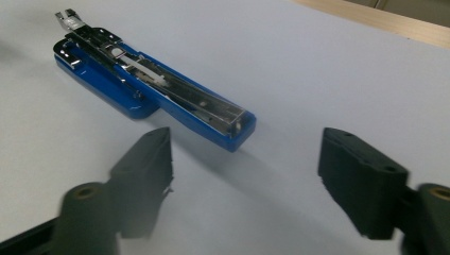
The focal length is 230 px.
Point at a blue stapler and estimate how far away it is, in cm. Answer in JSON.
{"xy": [122, 74], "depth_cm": 17.1}
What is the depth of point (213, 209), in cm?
13.6
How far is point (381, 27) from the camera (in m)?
0.295
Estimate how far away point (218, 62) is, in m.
0.223
